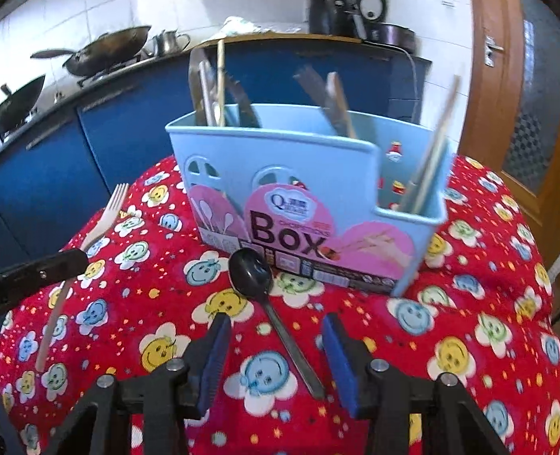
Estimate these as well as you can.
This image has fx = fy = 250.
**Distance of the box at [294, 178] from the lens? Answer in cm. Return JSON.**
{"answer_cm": 13.3}

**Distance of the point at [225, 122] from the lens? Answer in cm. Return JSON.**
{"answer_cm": 19.4}

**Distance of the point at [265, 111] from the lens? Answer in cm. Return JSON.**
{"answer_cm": 17.7}

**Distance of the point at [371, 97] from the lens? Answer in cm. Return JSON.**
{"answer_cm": 95.3}

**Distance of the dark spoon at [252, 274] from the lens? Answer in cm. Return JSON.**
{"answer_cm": 16.4}

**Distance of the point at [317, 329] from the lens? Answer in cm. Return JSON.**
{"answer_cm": 14.2}

